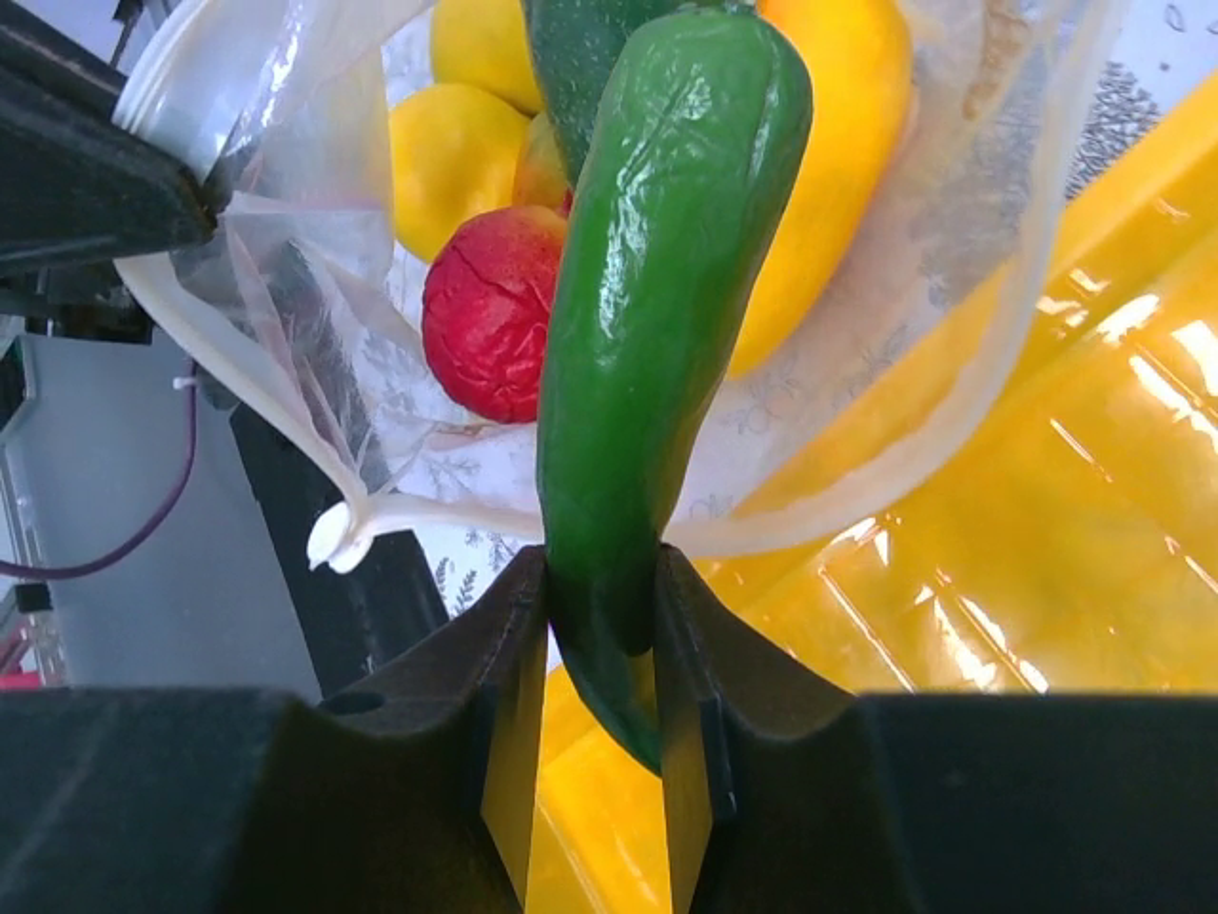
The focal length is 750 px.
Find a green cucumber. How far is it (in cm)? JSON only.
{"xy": [705, 122], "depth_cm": 9.3}
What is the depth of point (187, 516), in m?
0.532
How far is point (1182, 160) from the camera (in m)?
0.145
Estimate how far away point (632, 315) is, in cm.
10.3
